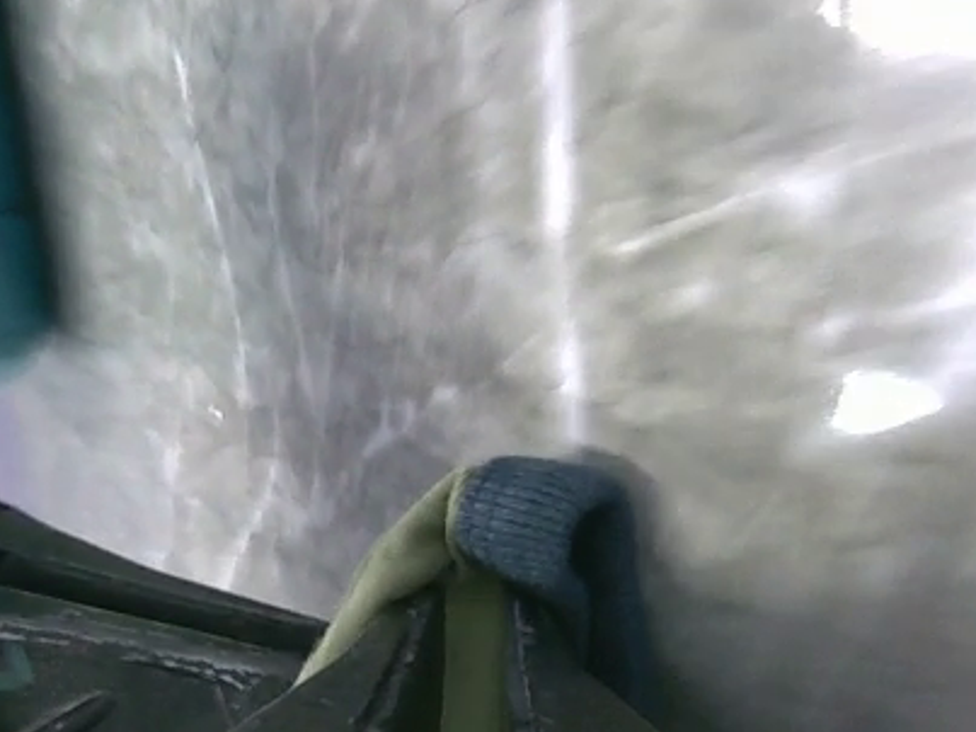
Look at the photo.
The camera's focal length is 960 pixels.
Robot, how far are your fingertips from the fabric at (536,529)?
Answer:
Roughly 2.6 cm.
